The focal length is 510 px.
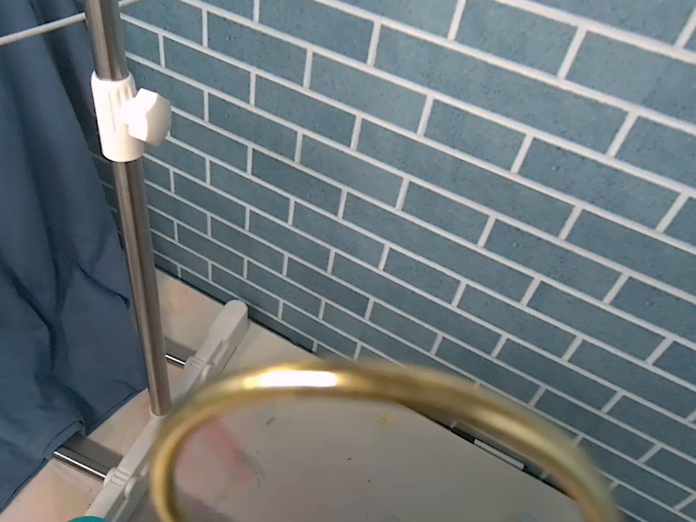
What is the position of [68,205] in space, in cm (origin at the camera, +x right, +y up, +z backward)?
(-34.2, 6.1, -59.7)

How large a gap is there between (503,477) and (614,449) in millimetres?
131

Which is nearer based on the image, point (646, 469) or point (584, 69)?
point (584, 69)

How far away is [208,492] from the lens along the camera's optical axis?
547mm

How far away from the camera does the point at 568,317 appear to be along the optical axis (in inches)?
21.00

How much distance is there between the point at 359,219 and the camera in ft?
1.918

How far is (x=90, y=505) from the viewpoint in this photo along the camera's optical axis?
51.2 cm

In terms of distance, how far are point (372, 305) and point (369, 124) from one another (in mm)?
218

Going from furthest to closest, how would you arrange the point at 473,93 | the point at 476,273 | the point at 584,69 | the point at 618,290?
the point at 476,273 > the point at 618,290 > the point at 473,93 > the point at 584,69

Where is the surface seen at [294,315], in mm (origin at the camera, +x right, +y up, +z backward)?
(-78, -76, -719)

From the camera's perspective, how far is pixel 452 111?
479 millimetres

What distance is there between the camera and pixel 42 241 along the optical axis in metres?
0.578

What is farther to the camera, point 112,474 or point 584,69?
point 112,474

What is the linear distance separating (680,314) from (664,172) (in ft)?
0.429

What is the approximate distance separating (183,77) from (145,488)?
0.433 meters

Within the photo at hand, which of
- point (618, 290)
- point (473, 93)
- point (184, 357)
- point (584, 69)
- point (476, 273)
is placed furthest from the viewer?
point (184, 357)

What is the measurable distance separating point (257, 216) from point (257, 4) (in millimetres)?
233

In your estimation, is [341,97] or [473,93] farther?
[341,97]

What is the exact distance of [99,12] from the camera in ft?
0.955

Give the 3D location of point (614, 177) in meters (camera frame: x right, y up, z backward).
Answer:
(0.219, 0.062, -0.450)

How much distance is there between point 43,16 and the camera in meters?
0.499

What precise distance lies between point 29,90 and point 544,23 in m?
0.491

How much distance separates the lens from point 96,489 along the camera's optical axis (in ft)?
1.720
